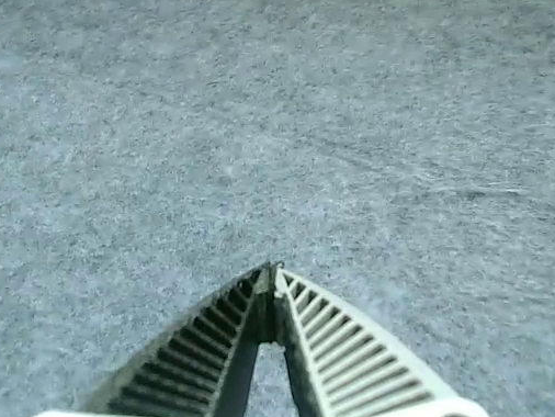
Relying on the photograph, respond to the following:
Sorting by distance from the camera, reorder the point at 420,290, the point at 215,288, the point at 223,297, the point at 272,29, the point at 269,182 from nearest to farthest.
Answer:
the point at 223,297 < the point at 420,290 < the point at 215,288 < the point at 269,182 < the point at 272,29

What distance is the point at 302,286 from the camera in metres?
0.122

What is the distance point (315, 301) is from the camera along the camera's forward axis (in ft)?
0.376

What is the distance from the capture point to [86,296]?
22.8 centimetres

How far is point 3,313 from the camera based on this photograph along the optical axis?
0.232m

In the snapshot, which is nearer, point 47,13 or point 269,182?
point 269,182

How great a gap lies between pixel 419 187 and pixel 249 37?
144mm

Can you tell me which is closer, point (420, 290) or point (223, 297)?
point (223, 297)

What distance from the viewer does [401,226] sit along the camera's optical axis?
20.8cm

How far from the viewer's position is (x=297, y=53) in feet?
0.912

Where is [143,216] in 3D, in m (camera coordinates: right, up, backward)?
(-0.065, -0.004, -0.244)

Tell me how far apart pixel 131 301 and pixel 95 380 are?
0.111 feet

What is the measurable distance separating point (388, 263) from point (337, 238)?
25 mm

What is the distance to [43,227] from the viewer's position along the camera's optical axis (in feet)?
0.836

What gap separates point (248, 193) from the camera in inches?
9.30

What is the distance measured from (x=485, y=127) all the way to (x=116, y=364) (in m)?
0.190

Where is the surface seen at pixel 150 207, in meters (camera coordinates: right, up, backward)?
(-0.062, 0.000, -0.245)

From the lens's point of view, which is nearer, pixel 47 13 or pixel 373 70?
pixel 373 70

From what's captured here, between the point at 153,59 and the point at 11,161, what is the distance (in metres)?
0.099

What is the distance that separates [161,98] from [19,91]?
0.100 meters

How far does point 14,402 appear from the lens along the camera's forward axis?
0.208m

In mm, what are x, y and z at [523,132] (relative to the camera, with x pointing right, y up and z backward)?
(111, 34, -218)

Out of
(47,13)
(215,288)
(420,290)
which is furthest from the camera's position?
(47,13)
